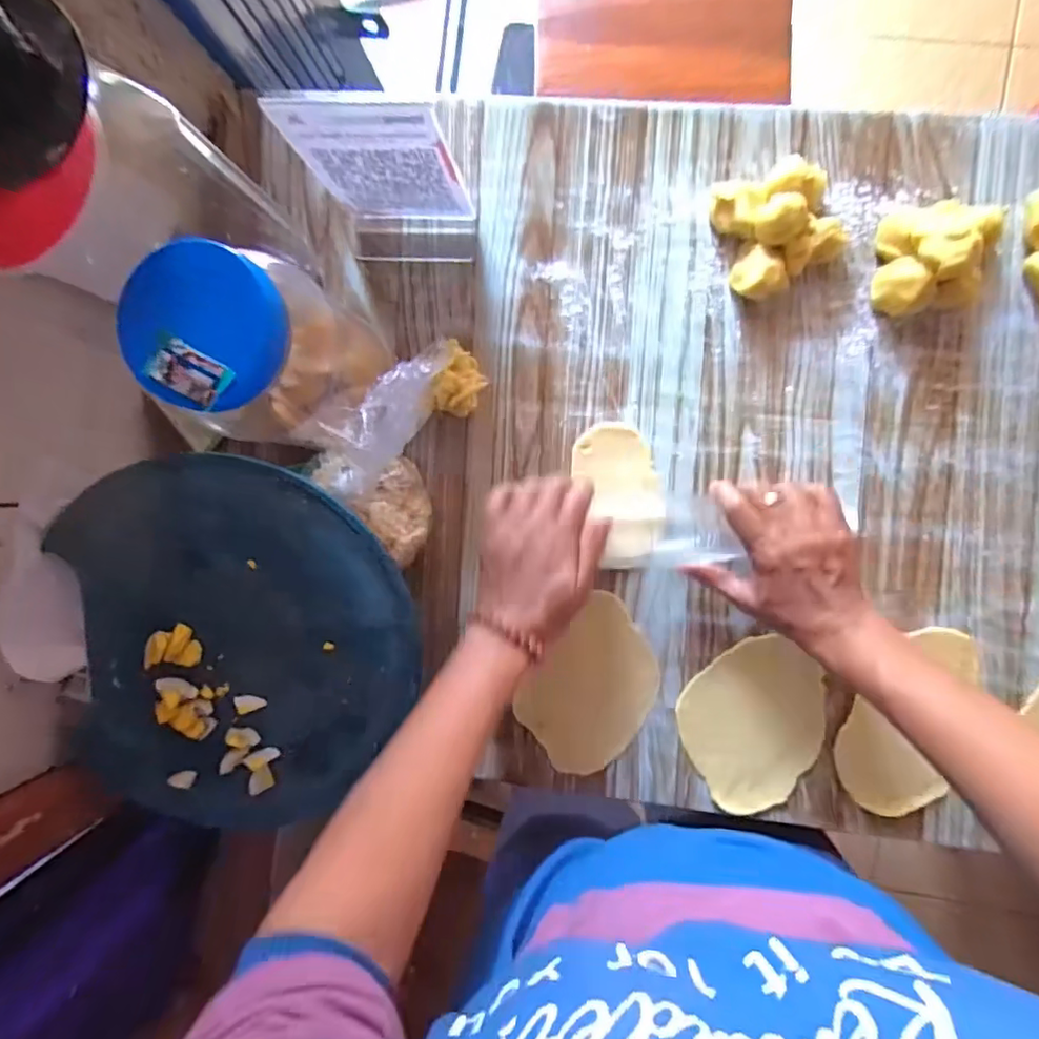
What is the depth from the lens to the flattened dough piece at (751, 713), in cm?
51.3
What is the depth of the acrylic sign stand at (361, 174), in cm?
44.5
